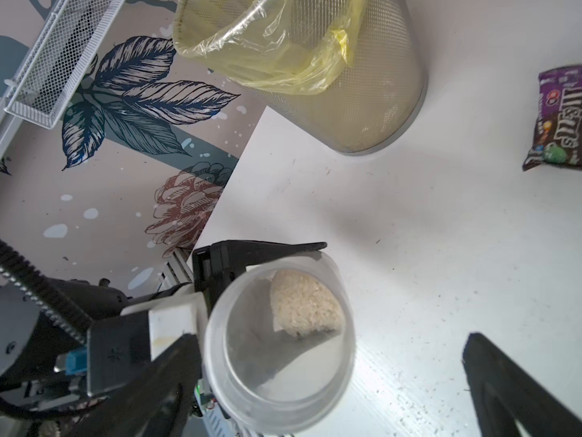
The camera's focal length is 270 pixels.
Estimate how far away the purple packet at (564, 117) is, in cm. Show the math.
Physical span ~ 11.8 cm
Edges: (556, 165), (574, 65)
Span in the image = sqrt((574 - 556)**2 + (165 - 65)**2) = 102 px
Distance = focal length * physical span / span in the image = 270 * 11.8 / 102 = 31.2 cm
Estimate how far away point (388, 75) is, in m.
0.36
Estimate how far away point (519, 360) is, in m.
0.28
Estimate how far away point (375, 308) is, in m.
0.38
